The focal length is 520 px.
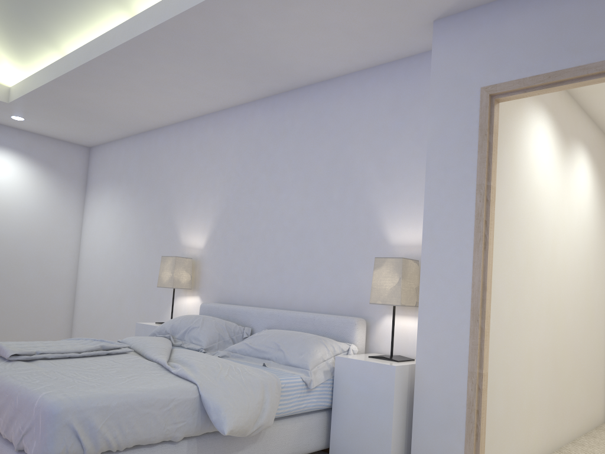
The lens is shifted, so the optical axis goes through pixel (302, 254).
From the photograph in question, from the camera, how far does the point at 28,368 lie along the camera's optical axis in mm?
2359

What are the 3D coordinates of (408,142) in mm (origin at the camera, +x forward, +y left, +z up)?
(3293, -668, 707)

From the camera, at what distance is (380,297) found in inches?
118

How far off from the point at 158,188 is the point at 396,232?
2.81 m

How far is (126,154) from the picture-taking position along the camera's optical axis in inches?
223

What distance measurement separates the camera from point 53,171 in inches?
234

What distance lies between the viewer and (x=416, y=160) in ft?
10.6

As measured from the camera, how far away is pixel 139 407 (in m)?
2.07

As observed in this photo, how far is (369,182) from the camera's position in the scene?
346 centimetres

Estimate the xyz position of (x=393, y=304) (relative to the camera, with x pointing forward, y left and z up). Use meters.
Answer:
(2.93, -0.51, -0.27)

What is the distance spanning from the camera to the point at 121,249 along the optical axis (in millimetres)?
5530

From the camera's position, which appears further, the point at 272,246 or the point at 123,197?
the point at 123,197

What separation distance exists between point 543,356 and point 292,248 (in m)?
1.84

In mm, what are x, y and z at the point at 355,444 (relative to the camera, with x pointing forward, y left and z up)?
(2842, -287, -1027)

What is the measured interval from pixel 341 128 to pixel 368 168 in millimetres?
400

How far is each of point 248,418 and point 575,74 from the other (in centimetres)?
215

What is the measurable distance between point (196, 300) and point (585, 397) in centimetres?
327

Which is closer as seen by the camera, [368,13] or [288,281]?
[368,13]

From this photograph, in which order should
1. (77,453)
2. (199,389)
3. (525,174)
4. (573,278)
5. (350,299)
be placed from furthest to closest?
1. (573,278)
2. (350,299)
3. (525,174)
4. (199,389)
5. (77,453)

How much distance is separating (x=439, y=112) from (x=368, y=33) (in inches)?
27.4

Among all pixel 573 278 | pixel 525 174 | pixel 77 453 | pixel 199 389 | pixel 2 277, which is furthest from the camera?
pixel 2 277

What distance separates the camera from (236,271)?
168 inches
